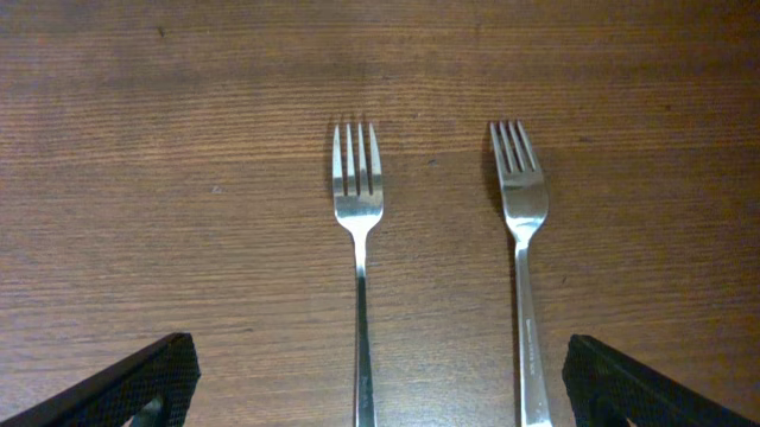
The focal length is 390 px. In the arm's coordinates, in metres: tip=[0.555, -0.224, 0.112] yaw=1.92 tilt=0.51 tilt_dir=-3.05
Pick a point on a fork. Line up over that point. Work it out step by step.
Fork: at (520, 173)
Where the gripper would land: (346, 288)
Gap right in the image ~ 0.093 m
Gap up in the image ~ 0.064 m
Image right, in the arm's axes = (cos(yaw), sin(yaw)) = (cos(1.92), sin(1.92)) = (-0.342, 0.940)
Image up, in the arm's axes = (-sin(yaw), cos(yaw)) = (-0.940, -0.342)
Move = gap right * image right + gap up * image up = 0.093 * (-0.342, 0.940) + 0.064 * (-0.940, -0.342) = (-0.092, 0.066) m
New position = tip + move = (0.555, -0.224) + (-0.092, 0.066) = (0.463, -0.158) m
Distance to move = sqrt((-0.092)**2 + 0.066**2) = 0.113 m
Lined up before moving (within 0.02 m)? 0.113 >= 0.02, so no
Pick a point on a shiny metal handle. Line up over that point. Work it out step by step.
Shiny metal handle: at (362, 377)
Where the gripper would land: (346, 288)
Gap right in the image ~ 0.009 m
Gap up in the image ~ -0.048 m
Image right, in the arm's axes = (cos(yaw), sin(yaw)) = (cos(1.92), sin(1.92)) = (-0.342, 0.940)
Image up, in the arm's axes = (-sin(yaw), cos(yaw)) = (-0.940, -0.342)
Move = gap right * image right + gap up * image up = 0.009 * (-0.342, 0.940) + (-0.048) * (-0.940, -0.342) = (0.042, 0.025) m
New position = tip + move = (0.555, -0.224) + (0.042, 0.025) = (0.597, -0.199) m
Distance to move = sqrt(0.042**2 + 0.025**2) = 0.049 m
Lined up before moving (within 0.02 m)? 0.049 >= 0.02, so no
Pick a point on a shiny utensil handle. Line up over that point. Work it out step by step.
Shiny utensil handle: at (534, 402)
Where the gripper would land: (346, 288)
Gap right in the image ~ 0.108 m
Gap up in the image ~ -0.066 m
Image right, in the arm's axes = (cos(yaw), sin(yaw)) = (cos(1.92), sin(1.92)) = (-0.342, 0.940)
Image up, in the arm's axes = (-sin(yaw), cos(yaw)) = (-0.940, -0.342)
Move = gap right * image right + gap up * image up = 0.108 * (-0.342, 0.940) + (-0.066) * (-0.940, -0.342) = (0.025, 0.124) m
New position = tip + move = (0.555, -0.224) + (0.025, 0.124) = (0.580, -0.100) m
Distance to move = sqrt(0.025**2 + 0.124**2) = 0.126 m
Lined up before moving (within 0.02 m)? 0.126 >= 0.02, so no
